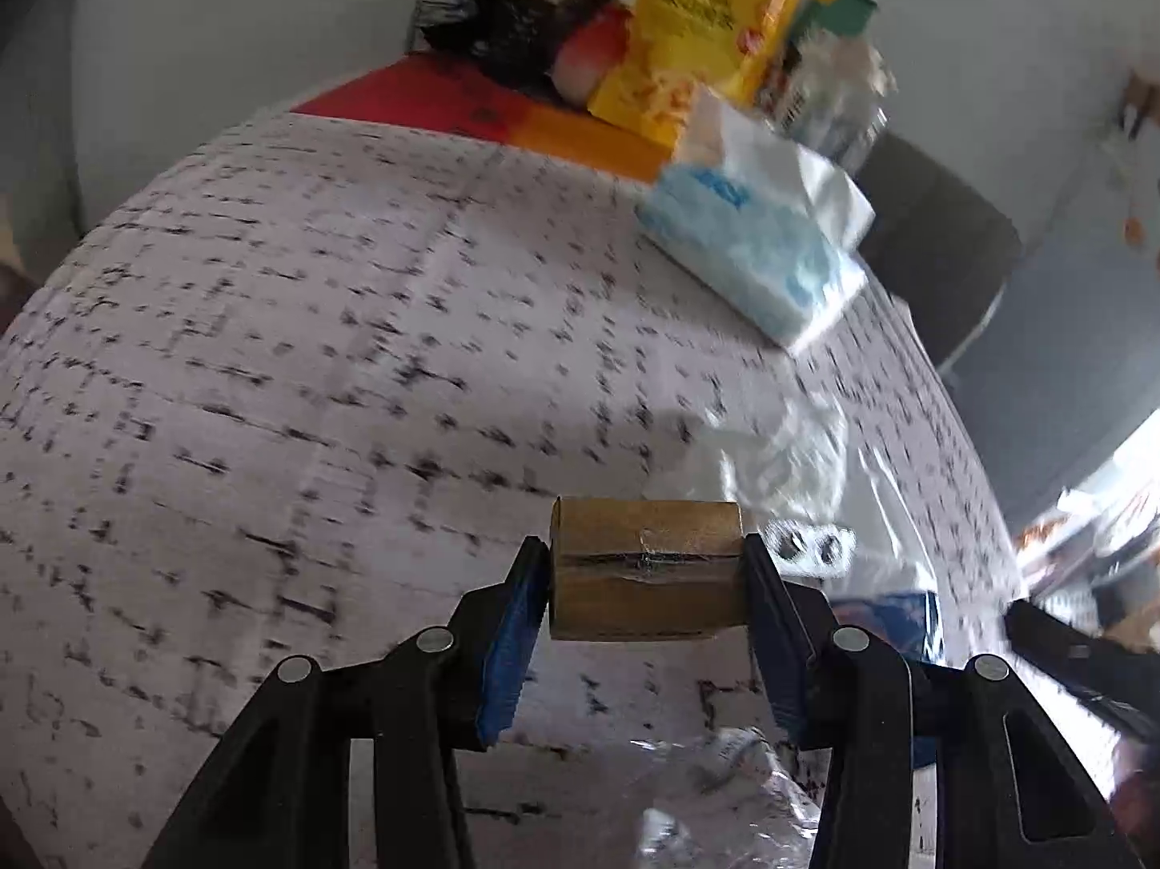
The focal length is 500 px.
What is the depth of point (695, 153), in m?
0.41
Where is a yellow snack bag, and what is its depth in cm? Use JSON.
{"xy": [718, 3], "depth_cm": 40.2}
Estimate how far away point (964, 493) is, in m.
0.29
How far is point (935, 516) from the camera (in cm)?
25.9
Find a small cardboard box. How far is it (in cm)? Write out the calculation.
Location: (638, 570)
Edge pixels: (552, 569), (738, 570)
Apparent size = √((738 - 552)² + (570 - 569)²) = 186 px
Real size ≈ 4.3 cm
Depth = focal length · real size / apparent size = 500 · 4.3 / 186 = 11.6 cm
